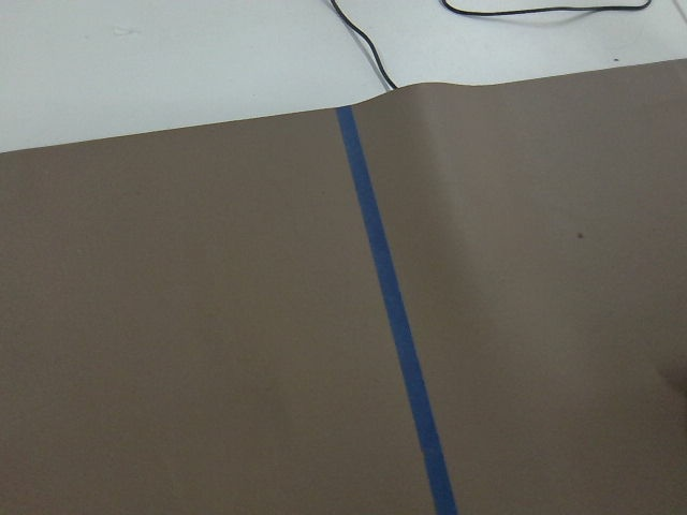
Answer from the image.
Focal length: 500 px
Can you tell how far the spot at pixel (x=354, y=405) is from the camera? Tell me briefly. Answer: Its depth is about 25.4cm.
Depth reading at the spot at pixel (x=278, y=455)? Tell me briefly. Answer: Around 24.3cm.
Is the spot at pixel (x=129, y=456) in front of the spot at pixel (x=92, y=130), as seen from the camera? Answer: yep
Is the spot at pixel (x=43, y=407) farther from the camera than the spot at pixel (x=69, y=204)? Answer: nope
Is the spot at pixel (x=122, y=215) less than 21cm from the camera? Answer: nope
